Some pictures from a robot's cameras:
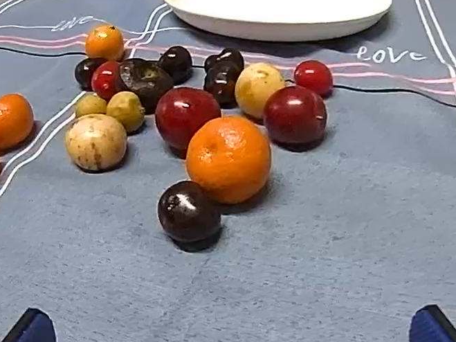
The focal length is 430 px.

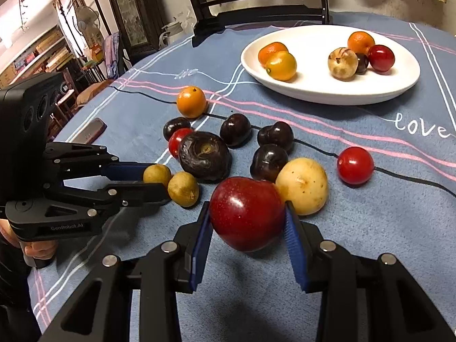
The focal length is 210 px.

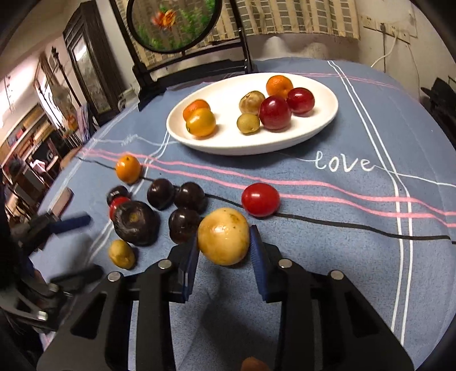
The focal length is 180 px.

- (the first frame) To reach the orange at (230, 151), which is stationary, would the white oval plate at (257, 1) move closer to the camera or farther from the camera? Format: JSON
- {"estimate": "closer"}
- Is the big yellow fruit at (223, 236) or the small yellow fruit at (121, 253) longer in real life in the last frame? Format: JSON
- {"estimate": "big yellow fruit"}
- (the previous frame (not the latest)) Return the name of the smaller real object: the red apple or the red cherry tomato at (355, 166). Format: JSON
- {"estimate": "red cherry tomato"}
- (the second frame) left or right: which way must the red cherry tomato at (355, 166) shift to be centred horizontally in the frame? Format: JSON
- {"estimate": "left"}
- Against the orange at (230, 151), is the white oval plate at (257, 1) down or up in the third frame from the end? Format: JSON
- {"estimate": "up"}
